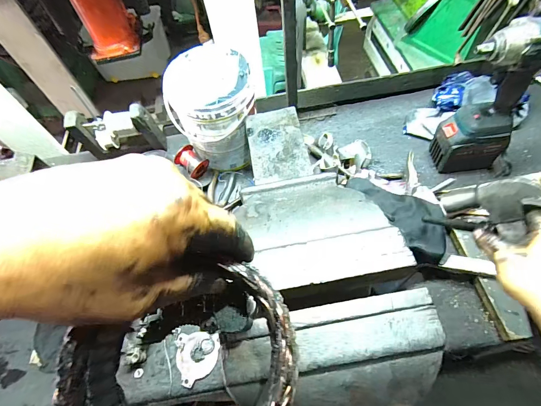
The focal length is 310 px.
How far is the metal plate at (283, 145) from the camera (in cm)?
54.6
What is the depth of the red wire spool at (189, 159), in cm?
67.1
